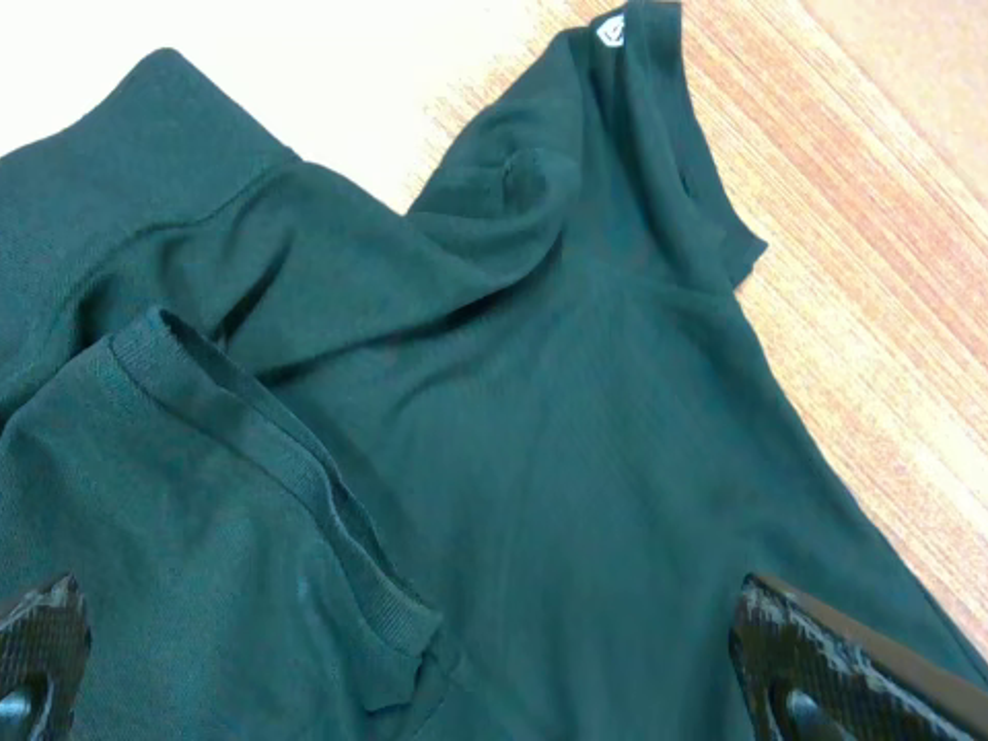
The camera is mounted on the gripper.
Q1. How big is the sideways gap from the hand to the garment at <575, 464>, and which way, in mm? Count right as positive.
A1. +66

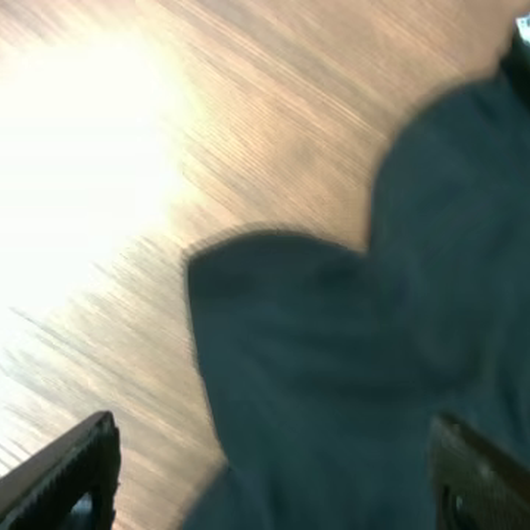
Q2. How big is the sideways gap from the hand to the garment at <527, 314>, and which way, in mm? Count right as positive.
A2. +155

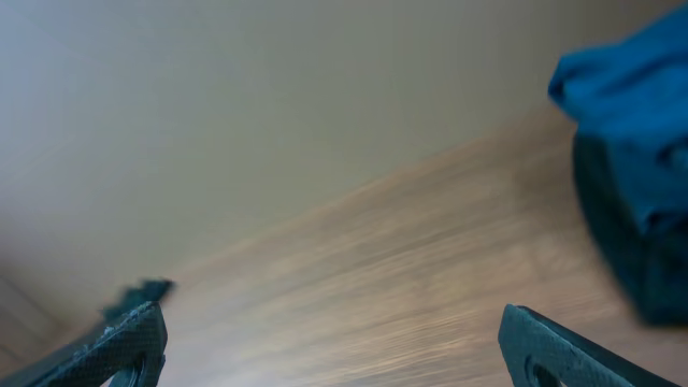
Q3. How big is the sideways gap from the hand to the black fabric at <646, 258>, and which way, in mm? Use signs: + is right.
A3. +215

